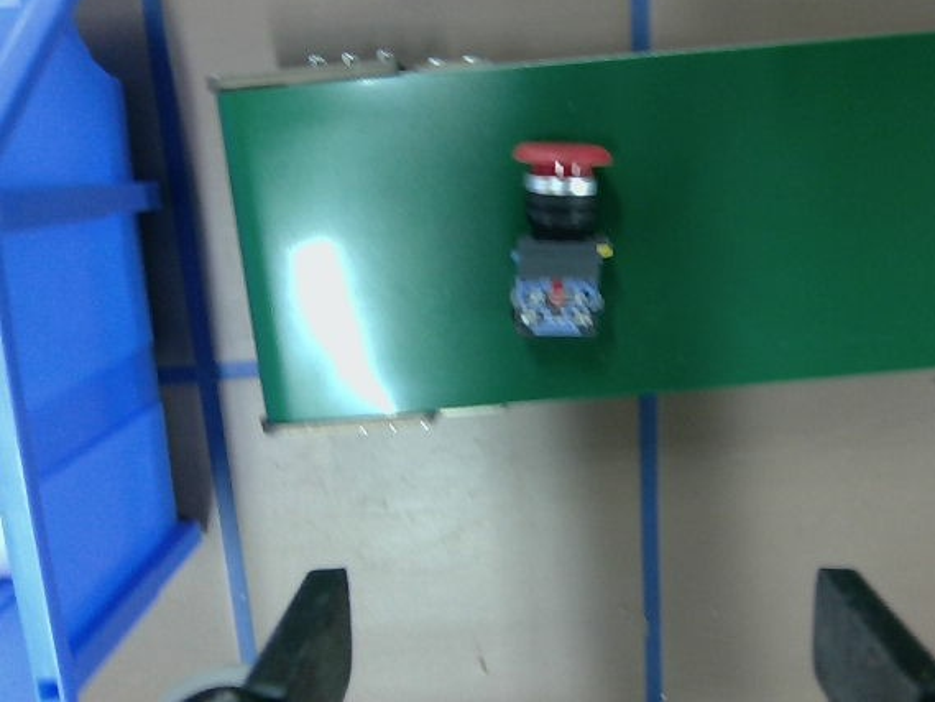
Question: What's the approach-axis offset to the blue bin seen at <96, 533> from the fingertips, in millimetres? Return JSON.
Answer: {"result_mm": 175}

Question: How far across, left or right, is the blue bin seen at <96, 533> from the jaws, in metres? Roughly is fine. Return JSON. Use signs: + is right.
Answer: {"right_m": -0.21}

